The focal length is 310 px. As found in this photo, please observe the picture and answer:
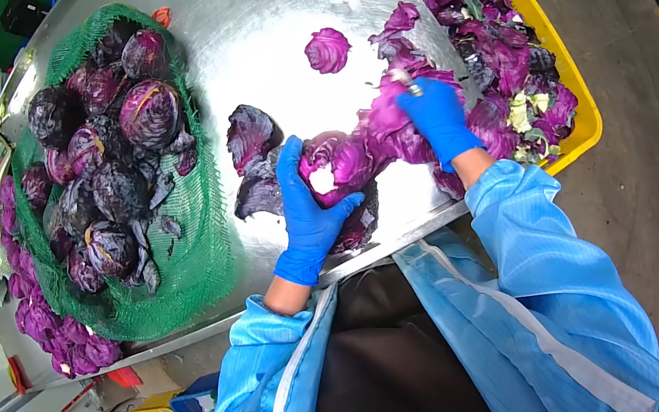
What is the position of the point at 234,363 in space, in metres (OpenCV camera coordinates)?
(-0.121, 0.194, 0.333)

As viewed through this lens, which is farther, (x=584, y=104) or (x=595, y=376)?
(x=584, y=104)

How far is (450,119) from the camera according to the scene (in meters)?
0.355

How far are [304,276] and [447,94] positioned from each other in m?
0.305

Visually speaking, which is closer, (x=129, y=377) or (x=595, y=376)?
(x=595, y=376)

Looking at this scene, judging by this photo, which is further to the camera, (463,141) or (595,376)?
(463,141)

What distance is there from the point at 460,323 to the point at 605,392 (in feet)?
0.435

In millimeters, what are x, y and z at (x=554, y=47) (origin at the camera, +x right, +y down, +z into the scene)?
(614, -441, 605)

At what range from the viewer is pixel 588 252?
0.224 meters

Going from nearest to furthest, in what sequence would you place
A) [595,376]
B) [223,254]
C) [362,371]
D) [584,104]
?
[595,376] → [362,371] → [223,254] → [584,104]

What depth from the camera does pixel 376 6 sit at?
0.458 meters

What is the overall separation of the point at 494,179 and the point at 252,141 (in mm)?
387

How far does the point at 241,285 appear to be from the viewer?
561 millimetres

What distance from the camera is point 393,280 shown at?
1.251 feet

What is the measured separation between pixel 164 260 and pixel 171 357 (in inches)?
56.76

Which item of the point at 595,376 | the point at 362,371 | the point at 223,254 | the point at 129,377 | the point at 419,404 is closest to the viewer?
the point at 595,376

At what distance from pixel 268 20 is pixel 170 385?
2154mm

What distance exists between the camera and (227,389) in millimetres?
315

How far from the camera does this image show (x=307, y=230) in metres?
0.390

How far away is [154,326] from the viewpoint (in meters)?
0.505

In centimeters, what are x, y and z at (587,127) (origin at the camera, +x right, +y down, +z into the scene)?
(72.5, -21.5, 63.0)

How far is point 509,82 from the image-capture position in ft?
1.956

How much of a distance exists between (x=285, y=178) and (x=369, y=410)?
0.288 m
